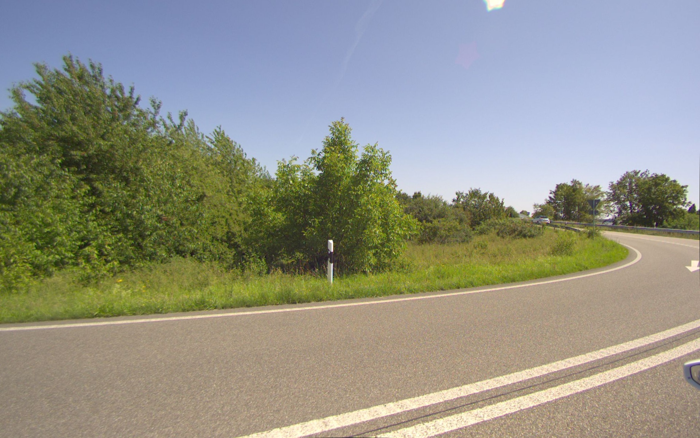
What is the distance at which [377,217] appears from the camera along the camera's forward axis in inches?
405

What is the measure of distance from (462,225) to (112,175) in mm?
28379

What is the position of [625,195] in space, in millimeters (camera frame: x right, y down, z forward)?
(39014, -3608, 51284)

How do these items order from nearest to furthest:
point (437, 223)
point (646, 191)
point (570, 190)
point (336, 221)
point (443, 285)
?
point (443, 285), point (336, 221), point (437, 223), point (646, 191), point (570, 190)

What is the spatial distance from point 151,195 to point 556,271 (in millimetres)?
13231

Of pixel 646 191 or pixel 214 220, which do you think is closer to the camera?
pixel 214 220

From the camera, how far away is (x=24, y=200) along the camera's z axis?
10543mm

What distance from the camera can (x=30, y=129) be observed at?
13.0 metres

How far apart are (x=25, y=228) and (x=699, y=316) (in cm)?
1547

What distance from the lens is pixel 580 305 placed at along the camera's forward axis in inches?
261

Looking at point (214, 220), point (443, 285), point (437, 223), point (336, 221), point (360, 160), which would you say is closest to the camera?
point (443, 285)

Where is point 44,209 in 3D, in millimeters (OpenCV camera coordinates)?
(-8451, -312, 9849)

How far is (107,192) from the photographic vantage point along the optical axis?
13014mm

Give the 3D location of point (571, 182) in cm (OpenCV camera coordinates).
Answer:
(4072, -696, 6682)

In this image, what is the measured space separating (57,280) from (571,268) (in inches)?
582

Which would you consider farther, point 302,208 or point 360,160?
point 302,208

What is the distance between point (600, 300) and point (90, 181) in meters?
15.5

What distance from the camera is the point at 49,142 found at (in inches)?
498

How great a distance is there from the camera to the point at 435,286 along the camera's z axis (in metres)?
8.55

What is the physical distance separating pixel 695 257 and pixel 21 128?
26.9 metres

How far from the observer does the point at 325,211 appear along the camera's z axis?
12.1 meters

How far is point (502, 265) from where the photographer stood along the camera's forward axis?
1232 cm
